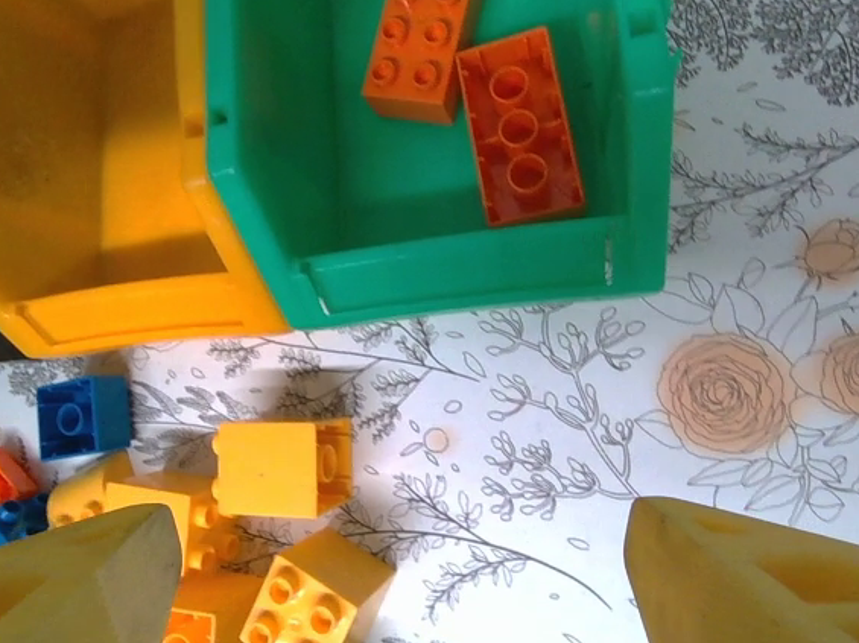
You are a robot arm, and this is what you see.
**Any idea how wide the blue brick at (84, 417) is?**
38mm

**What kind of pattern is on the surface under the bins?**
Flowers and leafy branches

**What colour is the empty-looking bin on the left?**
It is yellow-orange.

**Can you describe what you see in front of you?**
I see toy building bricks scattered on a patterned surface beside two open plastic bins, one of which has a couple of bricks inside, with my gripper's fingers at the lower edges of the view.

